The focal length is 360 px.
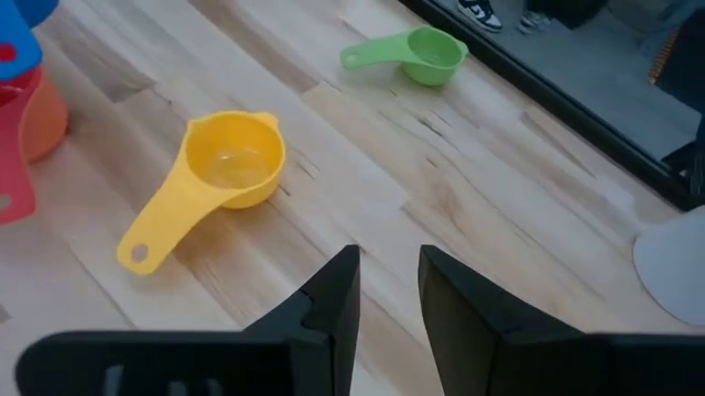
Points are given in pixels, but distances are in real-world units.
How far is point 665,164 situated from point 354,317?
0.476 meters

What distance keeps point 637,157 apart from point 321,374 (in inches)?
18.78

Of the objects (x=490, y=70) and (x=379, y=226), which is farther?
(x=490, y=70)

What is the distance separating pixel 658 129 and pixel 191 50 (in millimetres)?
2272

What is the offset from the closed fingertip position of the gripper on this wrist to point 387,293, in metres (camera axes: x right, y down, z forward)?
(0.012, 0.052, 0.163)

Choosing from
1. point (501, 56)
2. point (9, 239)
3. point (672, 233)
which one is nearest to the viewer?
point (9, 239)

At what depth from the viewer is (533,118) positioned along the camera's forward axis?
417mm

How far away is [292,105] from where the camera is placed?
34.7cm

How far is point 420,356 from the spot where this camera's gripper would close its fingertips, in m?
0.175

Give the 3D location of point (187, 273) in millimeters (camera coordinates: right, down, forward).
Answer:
(-118, 51, 248)

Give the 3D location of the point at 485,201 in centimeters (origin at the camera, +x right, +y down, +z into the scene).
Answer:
(12.0, 0.1, 33.7)

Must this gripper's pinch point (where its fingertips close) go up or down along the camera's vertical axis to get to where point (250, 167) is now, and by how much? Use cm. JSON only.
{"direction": "up", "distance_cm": 4.5}

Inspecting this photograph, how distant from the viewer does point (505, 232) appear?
324mm

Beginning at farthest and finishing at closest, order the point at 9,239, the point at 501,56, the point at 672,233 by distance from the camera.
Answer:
the point at 501,56
the point at 672,233
the point at 9,239

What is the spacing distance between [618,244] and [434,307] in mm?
348

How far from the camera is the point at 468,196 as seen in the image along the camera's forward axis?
33.7 centimetres

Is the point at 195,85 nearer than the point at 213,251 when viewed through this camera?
No

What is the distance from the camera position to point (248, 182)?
289mm

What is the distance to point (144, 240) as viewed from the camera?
223 millimetres

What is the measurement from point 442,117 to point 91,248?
0.330 meters

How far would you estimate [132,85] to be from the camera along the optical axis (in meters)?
0.317

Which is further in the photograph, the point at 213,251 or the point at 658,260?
the point at 658,260

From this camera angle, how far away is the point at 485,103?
41.1 centimetres

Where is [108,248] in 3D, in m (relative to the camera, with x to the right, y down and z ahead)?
(-0.172, 0.033, 0.245)

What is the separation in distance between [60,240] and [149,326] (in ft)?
0.291

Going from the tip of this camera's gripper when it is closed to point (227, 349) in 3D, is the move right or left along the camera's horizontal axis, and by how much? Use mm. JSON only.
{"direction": "left", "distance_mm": 23}

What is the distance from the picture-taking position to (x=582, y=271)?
321 mm
